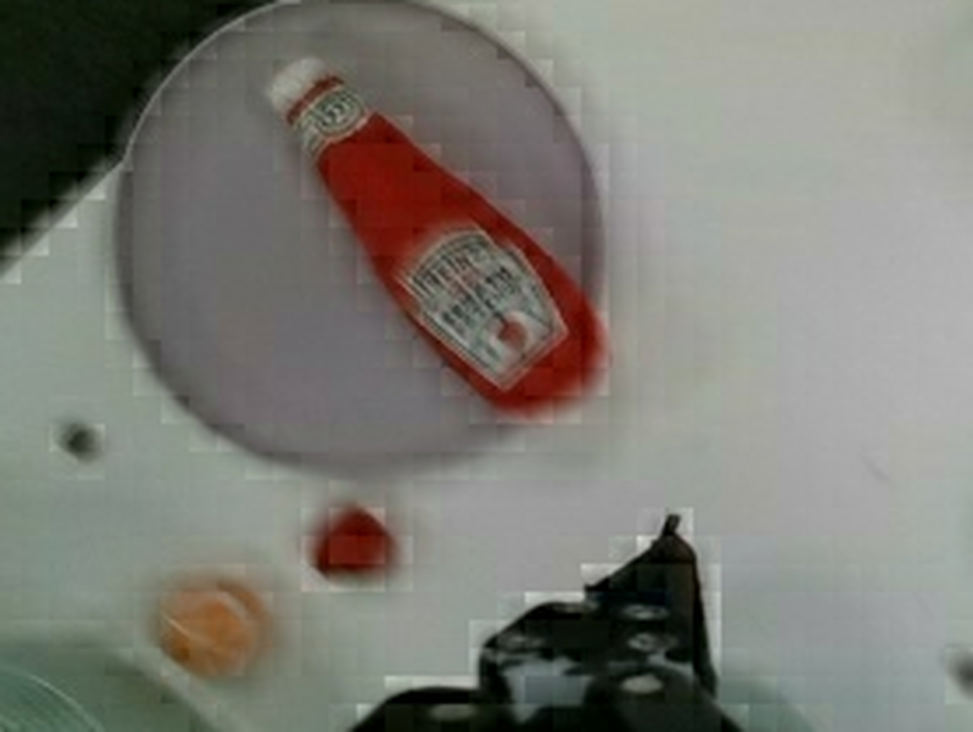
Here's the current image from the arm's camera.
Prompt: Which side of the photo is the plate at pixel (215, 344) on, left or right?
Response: left

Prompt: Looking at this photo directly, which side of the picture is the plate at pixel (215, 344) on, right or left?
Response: left

